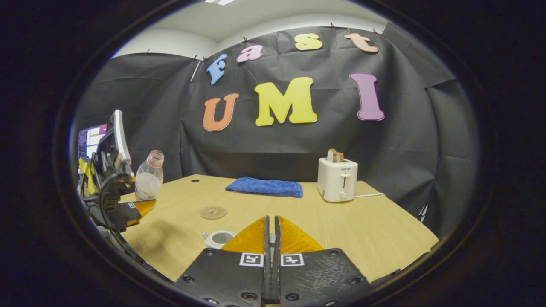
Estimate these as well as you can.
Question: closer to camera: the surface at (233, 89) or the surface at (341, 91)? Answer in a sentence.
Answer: Between the surface at (341, 91) and the surface at (233, 89), the nearer to the camera turns out to be the surface at (341, 91).

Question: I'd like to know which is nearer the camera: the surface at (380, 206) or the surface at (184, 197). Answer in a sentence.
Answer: Between the surface at (380, 206) and the surface at (184, 197), the one more in the foreground is the surface at (380, 206).

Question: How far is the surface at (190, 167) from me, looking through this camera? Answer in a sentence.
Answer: From the lens, the surface at (190, 167) is about 39.0 inches away.

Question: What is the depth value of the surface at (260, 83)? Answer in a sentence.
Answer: The distance from the camera to the surface at (260, 83) is 30.2 inches.

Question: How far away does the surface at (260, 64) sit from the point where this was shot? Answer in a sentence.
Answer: In this image, the depth of the surface at (260, 64) is roughly 29.9 inches.

